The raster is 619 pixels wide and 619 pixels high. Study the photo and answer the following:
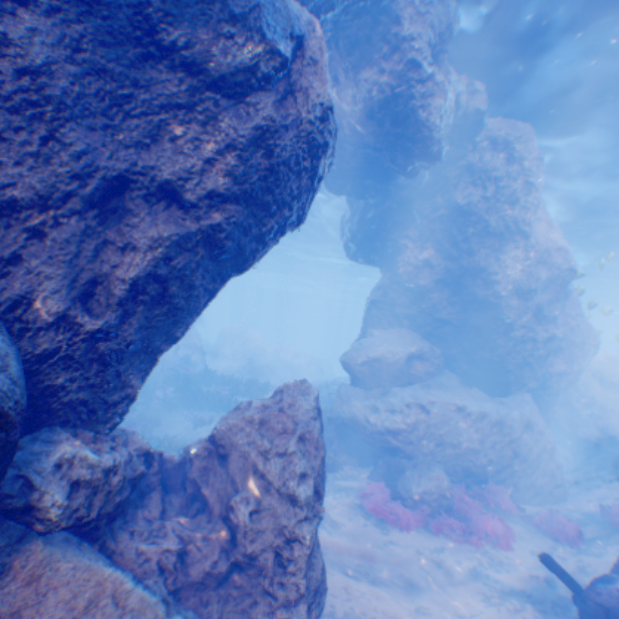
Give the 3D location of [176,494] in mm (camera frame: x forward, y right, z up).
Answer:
(7698, -2244, -3123)

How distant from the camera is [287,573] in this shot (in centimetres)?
641

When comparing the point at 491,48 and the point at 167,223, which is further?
the point at 491,48

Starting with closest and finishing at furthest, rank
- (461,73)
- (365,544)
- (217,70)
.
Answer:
(217,70) < (365,544) < (461,73)

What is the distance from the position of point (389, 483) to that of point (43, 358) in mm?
11977

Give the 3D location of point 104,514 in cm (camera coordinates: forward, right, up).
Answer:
(514, -233, -233)

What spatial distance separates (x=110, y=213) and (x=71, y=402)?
220 centimetres

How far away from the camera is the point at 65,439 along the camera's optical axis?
15.9 ft

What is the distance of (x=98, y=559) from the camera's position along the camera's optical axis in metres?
4.93

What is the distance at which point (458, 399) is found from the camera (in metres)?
15.4

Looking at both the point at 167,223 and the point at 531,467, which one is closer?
the point at 167,223

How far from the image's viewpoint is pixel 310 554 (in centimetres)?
687

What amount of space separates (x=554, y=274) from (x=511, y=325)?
259cm

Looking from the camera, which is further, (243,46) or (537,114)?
(537,114)

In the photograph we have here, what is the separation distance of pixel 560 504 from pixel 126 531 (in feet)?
52.7

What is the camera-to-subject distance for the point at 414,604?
30.9 ft

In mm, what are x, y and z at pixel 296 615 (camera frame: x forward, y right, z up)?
(6357, -193, -4283)

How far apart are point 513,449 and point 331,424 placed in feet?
20.0

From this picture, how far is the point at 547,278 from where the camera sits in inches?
668

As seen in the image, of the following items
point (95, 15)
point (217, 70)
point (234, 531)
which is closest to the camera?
point (95, 15)

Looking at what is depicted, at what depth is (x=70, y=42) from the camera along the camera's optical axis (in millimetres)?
4742

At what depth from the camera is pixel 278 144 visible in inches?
245

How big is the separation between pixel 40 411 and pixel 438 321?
15.4 m
